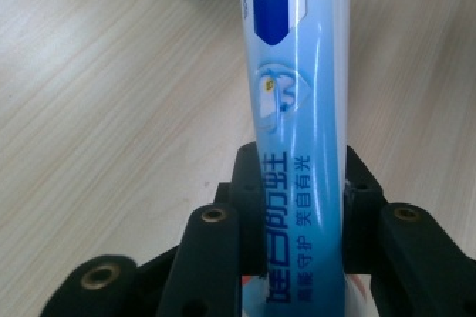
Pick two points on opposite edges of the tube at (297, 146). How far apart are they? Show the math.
Real size: about 2.2 cm
Edge pixels: (257, 146), (344, 146)
Size in pixels = 344 - 257 = 87 px
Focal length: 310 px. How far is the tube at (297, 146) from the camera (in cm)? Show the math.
Depth = focal length * real size / size in pixels = 310 * 2.2 / 87 = 7.8 cm
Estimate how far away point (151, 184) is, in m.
0.187
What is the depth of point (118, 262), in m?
0.063
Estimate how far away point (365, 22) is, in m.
0.243
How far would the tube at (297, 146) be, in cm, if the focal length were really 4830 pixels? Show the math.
Depth = focal length * real size / size in pixels = 4830 * 2.2 / 87 = 122.1 cm
